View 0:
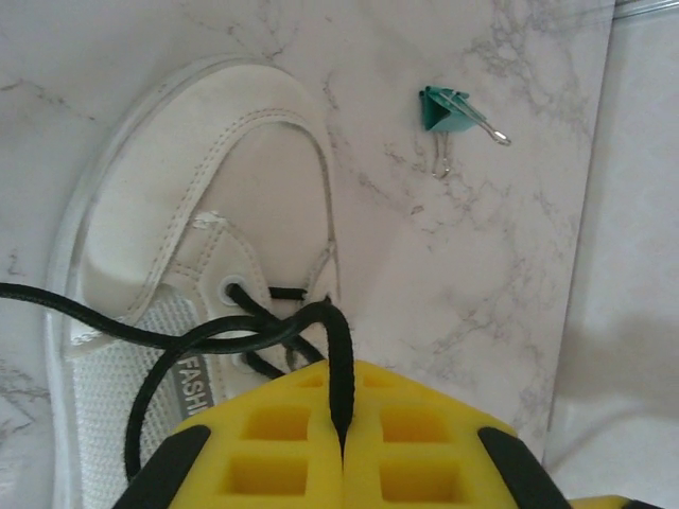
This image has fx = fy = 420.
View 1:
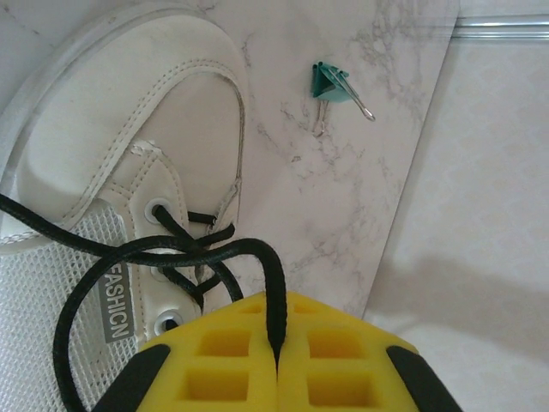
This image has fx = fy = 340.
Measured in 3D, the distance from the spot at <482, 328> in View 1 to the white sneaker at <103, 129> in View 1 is twenty-seven inches.
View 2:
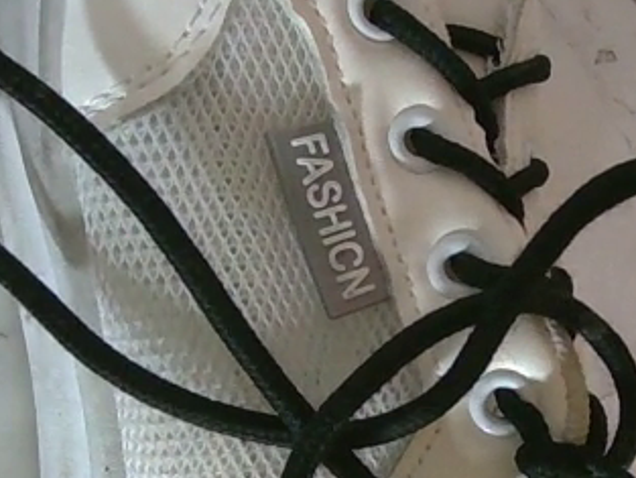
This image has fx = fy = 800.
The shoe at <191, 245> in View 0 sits four inches from the camera.
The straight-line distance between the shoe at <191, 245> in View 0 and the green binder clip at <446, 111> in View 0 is eight inches.
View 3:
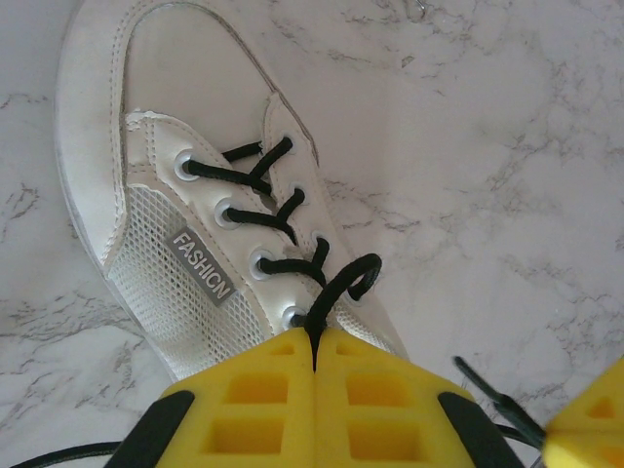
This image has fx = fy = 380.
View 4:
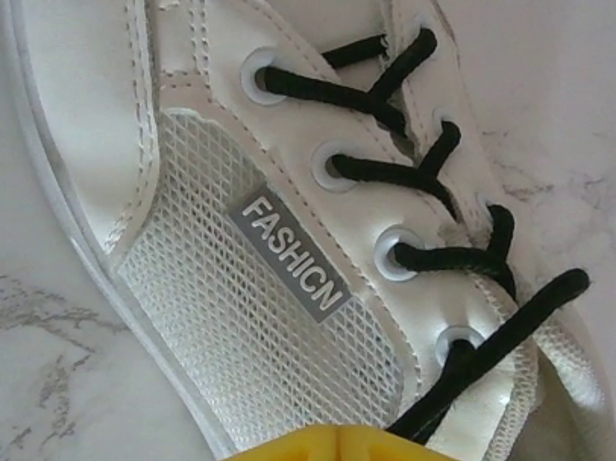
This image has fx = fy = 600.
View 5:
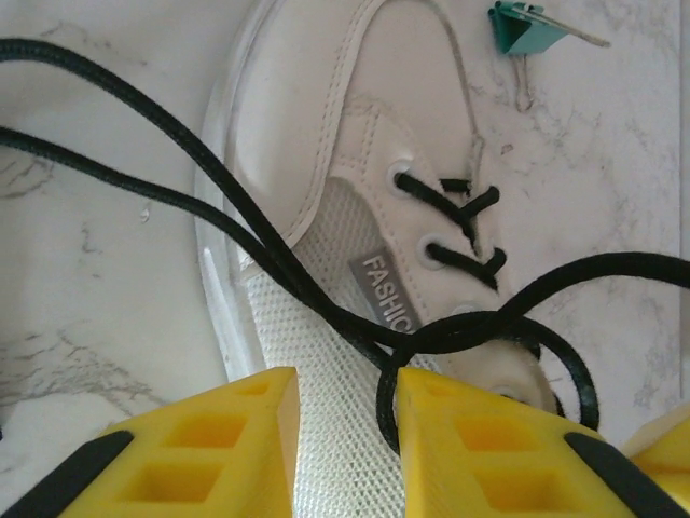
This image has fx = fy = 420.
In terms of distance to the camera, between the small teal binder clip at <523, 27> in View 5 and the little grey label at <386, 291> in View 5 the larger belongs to the small teal binder clip.
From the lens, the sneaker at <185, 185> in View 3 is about five inches away.
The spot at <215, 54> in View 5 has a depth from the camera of five inches.
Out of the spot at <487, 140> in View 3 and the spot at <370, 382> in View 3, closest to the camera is the spot at <370, 382> in View 3.
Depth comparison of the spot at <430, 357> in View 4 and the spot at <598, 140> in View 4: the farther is the spot at <598, 140> in View 4.
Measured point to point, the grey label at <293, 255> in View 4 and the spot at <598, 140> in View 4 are seven inches apart.
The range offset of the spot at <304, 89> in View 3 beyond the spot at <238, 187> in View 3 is three inches.
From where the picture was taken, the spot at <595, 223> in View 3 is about fifteen inches away.
